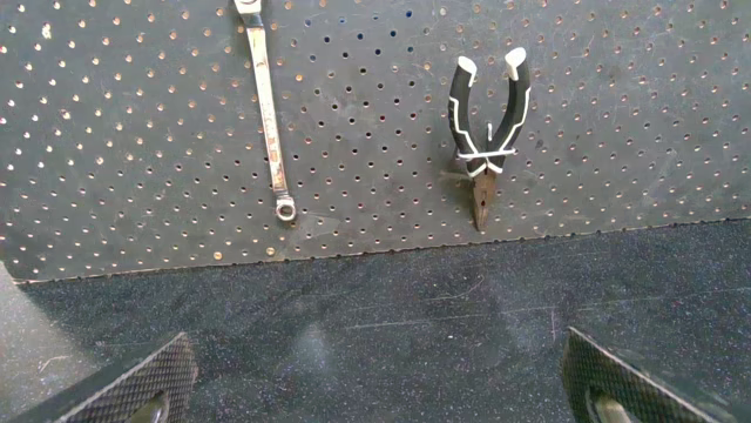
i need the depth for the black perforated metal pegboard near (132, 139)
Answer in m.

0.324 meters.

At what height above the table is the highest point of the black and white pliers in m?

It reaches 0.178 meters.

